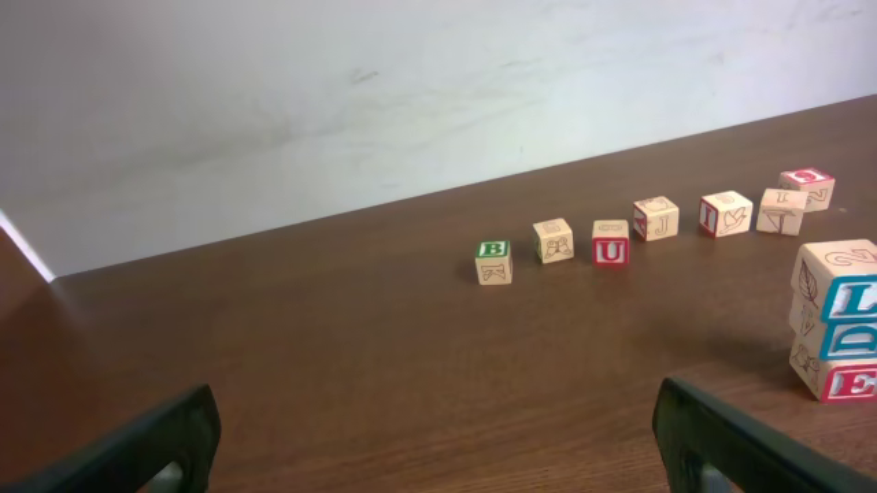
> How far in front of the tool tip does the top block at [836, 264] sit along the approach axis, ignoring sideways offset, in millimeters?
124 millimeters
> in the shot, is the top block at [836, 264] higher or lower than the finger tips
higher
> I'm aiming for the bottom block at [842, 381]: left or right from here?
right
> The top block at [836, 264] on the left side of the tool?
no
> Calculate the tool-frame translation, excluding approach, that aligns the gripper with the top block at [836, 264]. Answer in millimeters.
200 millimeters to the right and 33 millimeters down
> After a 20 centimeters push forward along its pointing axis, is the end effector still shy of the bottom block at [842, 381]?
no
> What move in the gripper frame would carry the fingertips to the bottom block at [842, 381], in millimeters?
224 millimeters to the right, 102 millimeters down and 117 millimeters forward
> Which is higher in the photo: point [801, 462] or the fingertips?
the fingertips
